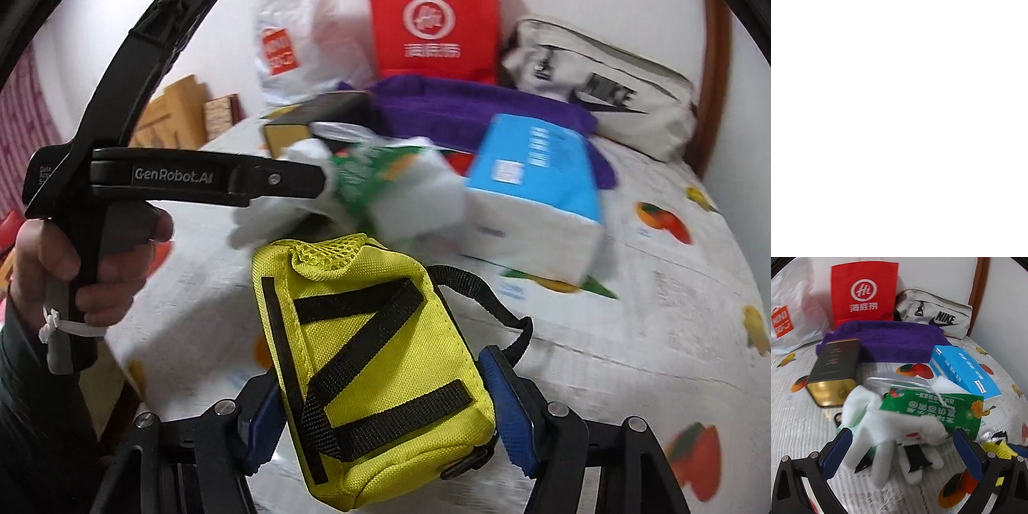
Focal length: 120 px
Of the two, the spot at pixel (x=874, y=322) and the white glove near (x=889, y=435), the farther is the spot at pixel (x=874, y=322).
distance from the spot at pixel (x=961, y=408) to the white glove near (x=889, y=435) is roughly 8.2 cm
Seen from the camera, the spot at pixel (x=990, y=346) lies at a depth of 52.4 cm.
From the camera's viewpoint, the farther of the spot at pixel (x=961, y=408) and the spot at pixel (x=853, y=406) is the spot at pixel (x=853, y=406).
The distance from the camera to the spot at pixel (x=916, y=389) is 13.6 cm.
